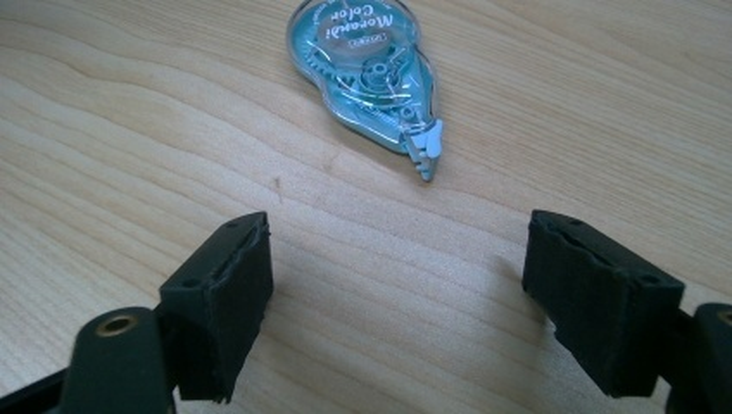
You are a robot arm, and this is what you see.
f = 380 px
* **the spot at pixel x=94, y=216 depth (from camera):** 12 cm
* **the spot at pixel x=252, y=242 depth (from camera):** 8 cm
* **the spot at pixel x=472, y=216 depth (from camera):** 12 cm
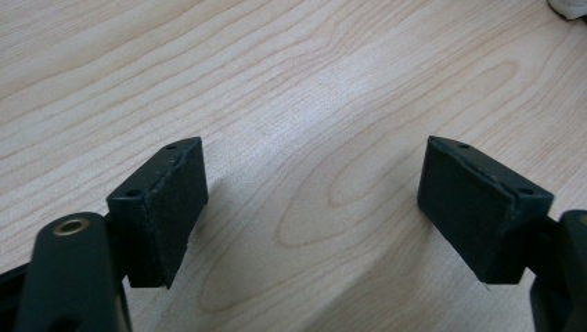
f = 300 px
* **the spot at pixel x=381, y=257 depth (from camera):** 10 cm
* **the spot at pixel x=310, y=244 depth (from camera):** 10 cm
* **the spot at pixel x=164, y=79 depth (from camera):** 12 cm
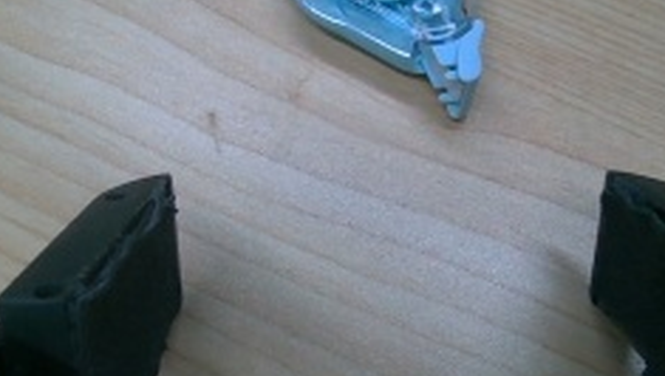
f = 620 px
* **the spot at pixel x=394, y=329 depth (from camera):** 10 cm
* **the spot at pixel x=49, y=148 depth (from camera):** 12 cm
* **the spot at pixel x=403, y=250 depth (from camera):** 11 cm
